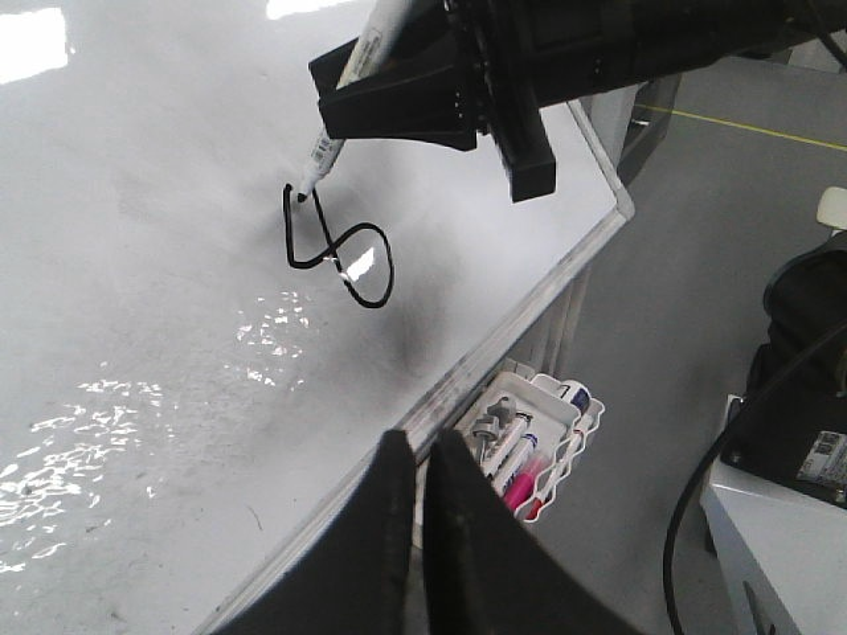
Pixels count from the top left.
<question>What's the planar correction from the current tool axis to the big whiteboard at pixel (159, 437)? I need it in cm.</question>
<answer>left by 10.7, down by 7.9</answer>
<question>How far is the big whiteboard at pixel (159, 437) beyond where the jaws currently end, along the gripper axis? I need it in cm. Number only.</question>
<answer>13.6</answer>
